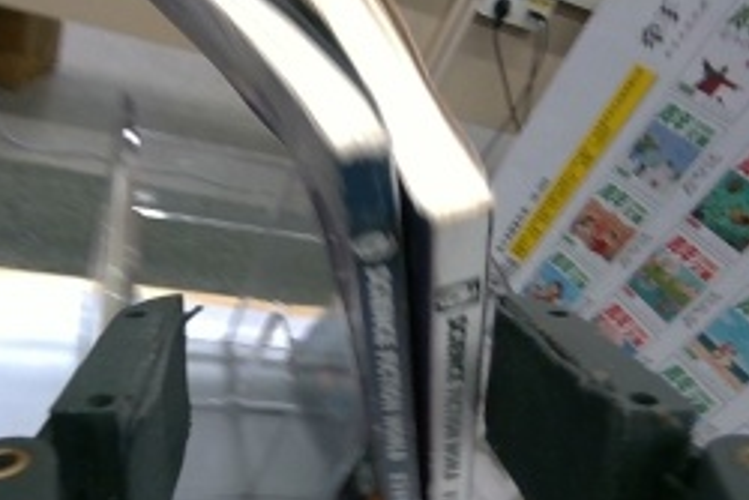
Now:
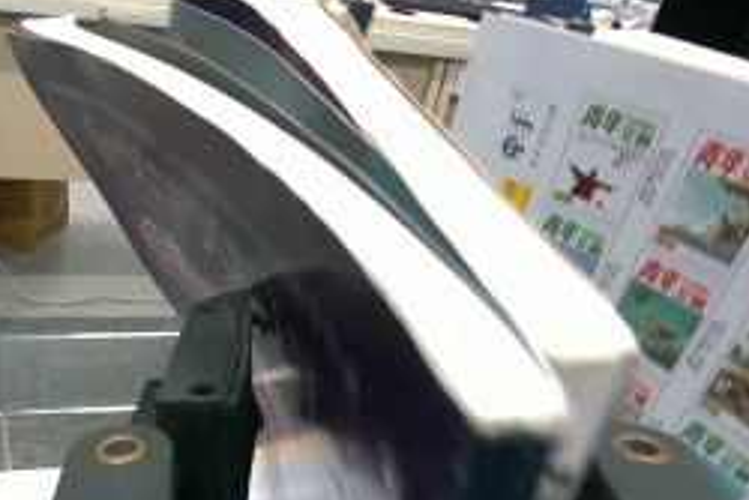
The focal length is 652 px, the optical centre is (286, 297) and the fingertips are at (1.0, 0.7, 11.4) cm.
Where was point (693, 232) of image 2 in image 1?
out of view
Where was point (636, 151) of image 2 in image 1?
out of view
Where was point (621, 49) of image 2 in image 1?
out of view
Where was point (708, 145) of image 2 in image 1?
out of view
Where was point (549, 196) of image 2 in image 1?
[673, 86]
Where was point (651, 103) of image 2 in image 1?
out of view
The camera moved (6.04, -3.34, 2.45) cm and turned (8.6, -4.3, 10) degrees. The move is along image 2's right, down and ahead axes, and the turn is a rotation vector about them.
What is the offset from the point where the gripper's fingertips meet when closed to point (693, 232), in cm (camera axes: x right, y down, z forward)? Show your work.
In image 1: out of view, so can't triangulate
Estimated depth: about 17.9 cm
Right of the camera = (x - centre x) * depth / focal length = (693 - 286) * 17.9 / 652 = 11.2 cm
Down from the camera = (y - centre y) * depth / focal length = (232 - 297) * 17.9 / 652 = -1.8 cm
From the fingertips = (right, down, depth) - fingertips = (11.2, -1.8, 17.9) - (1.0, 0.7, 11.4) = (10.2, -2.5, 6.5) cm
Would closing now pinch that exact spot? no
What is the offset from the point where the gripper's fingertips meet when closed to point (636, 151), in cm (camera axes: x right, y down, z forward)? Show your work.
In image 1: out of view, so can't triangulate
Estimated depth: about 18.6 cm
Right of the camera = (x - centre x) * depth / focal length = (636 - 286) * 18.6 / 652 = 10.0 cm
Down from the camera = (y - centre y) * depth / focal length = (151 - 297) * 18.6 / 652 = -4.2 cm
From the fingertips = (right, down, depth) - fingertips = (10.0, -4.2, 18.6) - (1.0, 0.7, 11.4) = (9.0, -4.9, 7.2) cm
Would closing now pinch that exact spot? no
